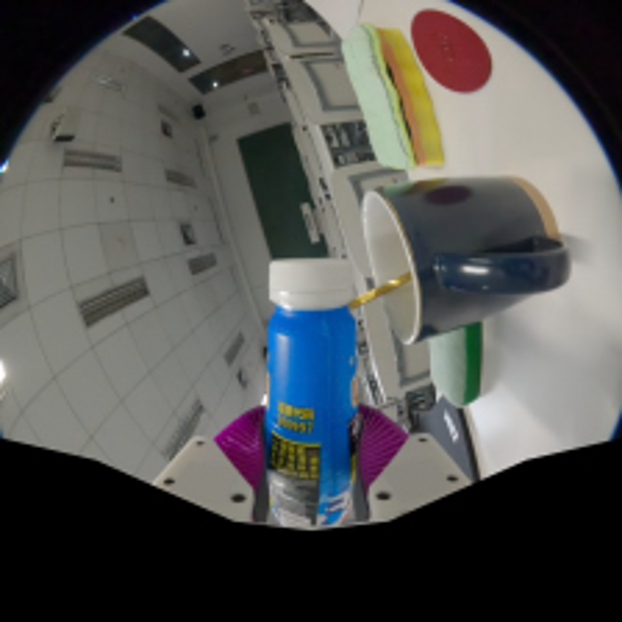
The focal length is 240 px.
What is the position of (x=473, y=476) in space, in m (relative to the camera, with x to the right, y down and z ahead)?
(0.234, 0.240, 0.221)

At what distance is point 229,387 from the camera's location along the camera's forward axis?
4.418m

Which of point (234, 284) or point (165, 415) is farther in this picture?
point (234, 284)

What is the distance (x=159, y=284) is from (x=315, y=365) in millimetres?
4000

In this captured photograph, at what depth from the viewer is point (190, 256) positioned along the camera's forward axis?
4.434m

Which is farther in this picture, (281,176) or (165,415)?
(281,176)

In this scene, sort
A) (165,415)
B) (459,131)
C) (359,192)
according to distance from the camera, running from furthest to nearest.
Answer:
1. (165,415)
2. (359,192)
3. (459,131)

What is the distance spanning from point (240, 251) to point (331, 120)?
627.9 centimetres

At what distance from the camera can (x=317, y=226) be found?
531.3 centimetres

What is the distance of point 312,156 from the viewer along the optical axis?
1870 mm

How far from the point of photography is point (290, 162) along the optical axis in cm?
573.5

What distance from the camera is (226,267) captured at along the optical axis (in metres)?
6.091

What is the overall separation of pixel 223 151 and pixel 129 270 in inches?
206.68

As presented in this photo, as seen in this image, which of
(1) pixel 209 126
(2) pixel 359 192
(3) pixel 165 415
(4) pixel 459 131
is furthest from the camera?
(1) pixel 209 126

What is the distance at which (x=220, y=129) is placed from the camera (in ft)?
18.118

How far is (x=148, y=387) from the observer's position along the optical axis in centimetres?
244.3

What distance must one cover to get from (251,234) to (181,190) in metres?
2.455

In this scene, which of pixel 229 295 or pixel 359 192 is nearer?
pixel 359 192

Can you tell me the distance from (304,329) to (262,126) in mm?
7779

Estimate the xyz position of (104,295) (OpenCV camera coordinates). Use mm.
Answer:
(-2472, -172, 2079)

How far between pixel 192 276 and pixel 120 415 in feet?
10.320

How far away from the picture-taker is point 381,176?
2.658 feet

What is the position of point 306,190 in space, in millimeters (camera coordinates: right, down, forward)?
(-120, -3192, 5933)
